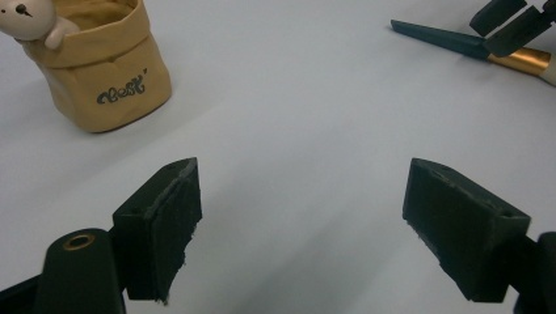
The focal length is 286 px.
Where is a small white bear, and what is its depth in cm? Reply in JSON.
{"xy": [29, 20], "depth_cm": 14.2}
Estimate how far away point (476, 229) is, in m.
0.069
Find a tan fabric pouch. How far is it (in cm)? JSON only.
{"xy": [105, 72], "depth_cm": 18.3}
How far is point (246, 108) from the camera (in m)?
0.236
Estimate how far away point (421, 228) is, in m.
0.089
